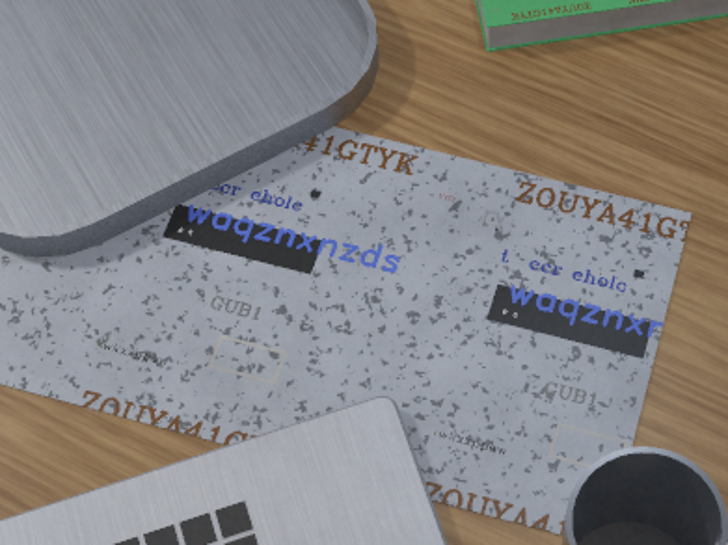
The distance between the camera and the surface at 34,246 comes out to 92.9 cm.
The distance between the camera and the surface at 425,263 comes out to 92.1 cm.
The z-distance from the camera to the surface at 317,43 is 99.5 cm.
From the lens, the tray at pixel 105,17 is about 101.5 cm away.
